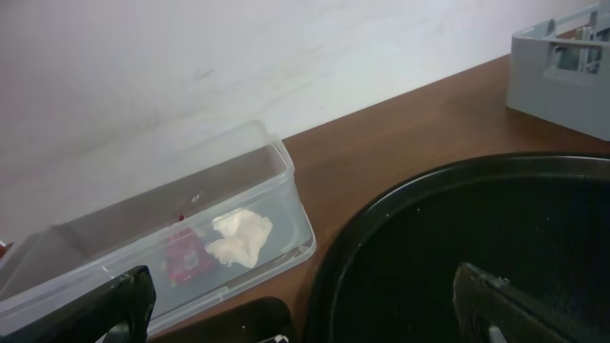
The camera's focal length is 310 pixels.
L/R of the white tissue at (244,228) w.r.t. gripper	left
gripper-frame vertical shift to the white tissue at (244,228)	down: 0.11 meters
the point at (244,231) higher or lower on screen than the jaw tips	higher
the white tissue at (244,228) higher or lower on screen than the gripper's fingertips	higher
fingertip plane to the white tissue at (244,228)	0.18 meters
